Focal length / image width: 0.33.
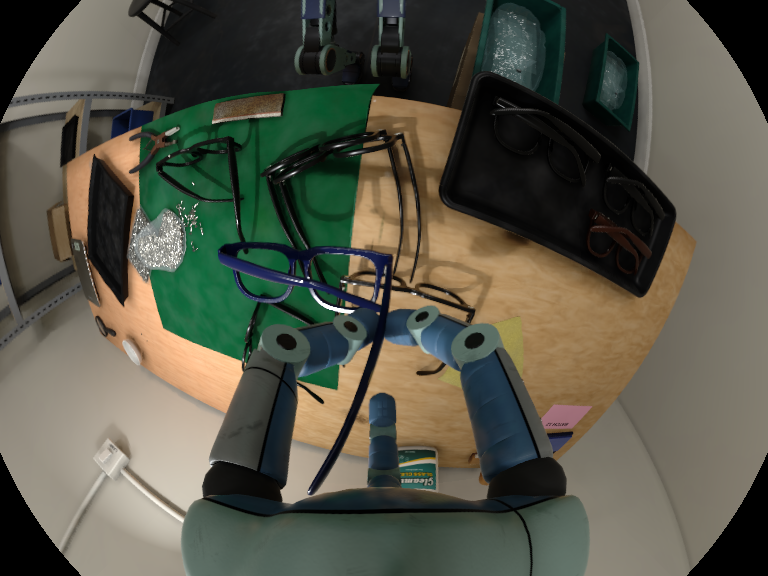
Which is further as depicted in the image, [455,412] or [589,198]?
[455,412]

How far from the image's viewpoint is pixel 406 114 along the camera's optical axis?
0.21 m

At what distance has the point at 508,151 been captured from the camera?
213mm

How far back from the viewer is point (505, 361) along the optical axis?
66 mm

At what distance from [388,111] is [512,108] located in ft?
0.41

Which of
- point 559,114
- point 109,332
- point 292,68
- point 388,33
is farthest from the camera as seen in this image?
point 292,68

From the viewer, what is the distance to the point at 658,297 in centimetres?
24.7

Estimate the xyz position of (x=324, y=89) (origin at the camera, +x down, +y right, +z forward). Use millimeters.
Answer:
(-212, -64, 205)

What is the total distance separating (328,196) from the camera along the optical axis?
0.26 meters

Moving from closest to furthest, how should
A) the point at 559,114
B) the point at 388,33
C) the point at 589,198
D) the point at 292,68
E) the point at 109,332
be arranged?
the point at 559,114, the point at 589,198, the point at 388,33, the point at 109,332, the point at 292,68

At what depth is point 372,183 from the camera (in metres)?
0.25

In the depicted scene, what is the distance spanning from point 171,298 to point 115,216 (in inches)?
9.66

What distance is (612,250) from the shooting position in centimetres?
23.4

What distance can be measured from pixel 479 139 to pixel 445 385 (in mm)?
330

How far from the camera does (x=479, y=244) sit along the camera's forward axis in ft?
0.86

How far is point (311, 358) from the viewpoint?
0.272 ft

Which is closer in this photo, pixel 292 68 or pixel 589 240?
pixel 589 240

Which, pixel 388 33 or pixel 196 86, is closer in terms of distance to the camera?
pixel 388 33

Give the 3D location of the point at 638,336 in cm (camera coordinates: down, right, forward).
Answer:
(8.8, 46.0, 28.2)

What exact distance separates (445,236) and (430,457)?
0.41 meters

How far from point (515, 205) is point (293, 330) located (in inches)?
9.93

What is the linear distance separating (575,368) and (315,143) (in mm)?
496

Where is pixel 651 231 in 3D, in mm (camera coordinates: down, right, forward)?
(-77, 367, 197)
